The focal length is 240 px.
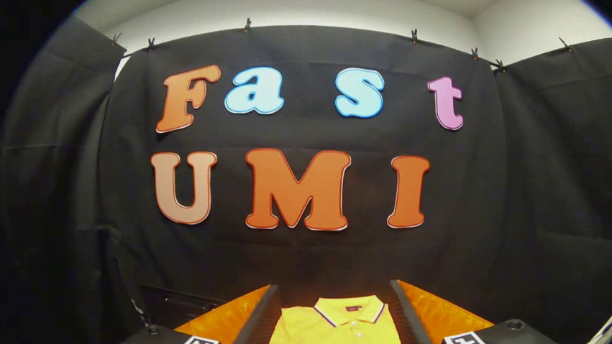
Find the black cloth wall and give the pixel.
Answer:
(552, 212)

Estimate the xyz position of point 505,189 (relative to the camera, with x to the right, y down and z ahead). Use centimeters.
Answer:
(110.4, 8.0, 96.4)

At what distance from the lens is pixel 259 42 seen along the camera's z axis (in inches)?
39.64

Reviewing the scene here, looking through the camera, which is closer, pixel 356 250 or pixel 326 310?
pixel 326 310

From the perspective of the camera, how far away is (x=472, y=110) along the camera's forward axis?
1019 mm

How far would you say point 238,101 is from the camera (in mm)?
961

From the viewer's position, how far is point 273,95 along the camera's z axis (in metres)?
0.970

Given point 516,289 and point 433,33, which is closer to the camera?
point 516,289

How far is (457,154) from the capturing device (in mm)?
980

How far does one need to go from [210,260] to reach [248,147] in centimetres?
57.0

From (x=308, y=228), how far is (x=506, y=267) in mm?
1185

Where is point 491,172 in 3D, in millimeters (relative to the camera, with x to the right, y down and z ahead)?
(972, -27, 968)

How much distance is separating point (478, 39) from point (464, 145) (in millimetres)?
1247

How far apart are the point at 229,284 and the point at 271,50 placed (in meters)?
1.247

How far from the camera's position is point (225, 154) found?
0.919m

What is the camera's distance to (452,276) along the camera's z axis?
91.4cm

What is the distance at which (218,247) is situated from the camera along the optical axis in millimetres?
895

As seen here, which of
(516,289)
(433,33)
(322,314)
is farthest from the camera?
(433,33)
